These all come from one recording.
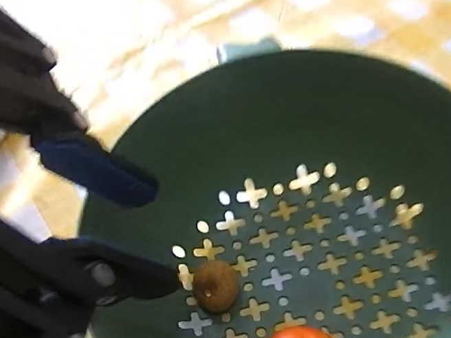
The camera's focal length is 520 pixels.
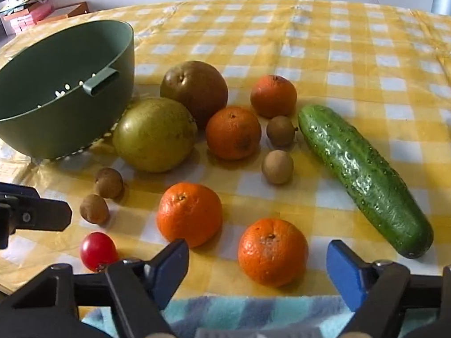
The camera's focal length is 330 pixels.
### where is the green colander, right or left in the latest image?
left

